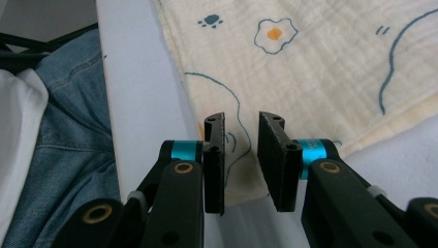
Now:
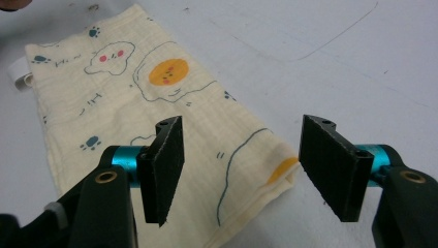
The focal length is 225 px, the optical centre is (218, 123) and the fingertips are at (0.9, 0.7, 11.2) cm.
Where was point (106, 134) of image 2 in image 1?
[228, 14]
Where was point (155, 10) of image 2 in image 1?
out of view
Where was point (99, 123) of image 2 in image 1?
[220, 3]
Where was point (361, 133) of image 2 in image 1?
out of view
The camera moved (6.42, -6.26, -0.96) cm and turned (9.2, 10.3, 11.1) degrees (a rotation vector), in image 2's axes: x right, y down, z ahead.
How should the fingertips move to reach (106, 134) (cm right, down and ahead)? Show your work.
In image 1: (228, 14)
Lens distortion: small
Without the rotation = (228, 14) rotated by (-9.2, -10.3, -11.1) degrees = (171, 58)
Parallax in y = 58 - 134 = -76 px
Pixels from centre = 58 - 123 = -65 px
Depth = (focal length · move down - pixels from centre · move ahead) / parallax = (225 · (-6.26) - (-65) · (-0.96)) / (-76) = (-1408.5 - 62.4) / (-76) = -1470.9 / (-76) = 19.4 cm
Right of the camera = (x - centre x) · depth / focal length = (106 - 218) · 19.4 / 225 = -9.7 cm
Down from the camera = (y - centre y) · depth / focal length = (134 - 123) · 19.4 / 225 = 0.9 cm
Offset = (right, down, depth) - fingertips = (-9.7, 0.9, 19.4) - (0.9, 0.7, 11.2) = (-10.6, 0.2, 8.2) cm
If I closed now, would that point be between the fingertips? no
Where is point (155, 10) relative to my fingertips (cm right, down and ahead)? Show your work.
In image 1: out of view, so can't triangulate
Depth by eye ≈ 29.1 cm
Right of the camera = (x - centre x) · depth / focal length = (155 - 218) · 29.1 / 225 = -8.1 cm
Down from the camera = (y - centre y) · depth / focal length = (10 - 123) · 29.1 / 225 = -14.6 cm
Offset = (right, down, depth) - fingertips = (-8.1, -14.6, 29.1) - (0.9, 0.7, 11.2) = (-9.0, -15.3, 17.9) cm
If I closed now, would that point be between the fingertips? no
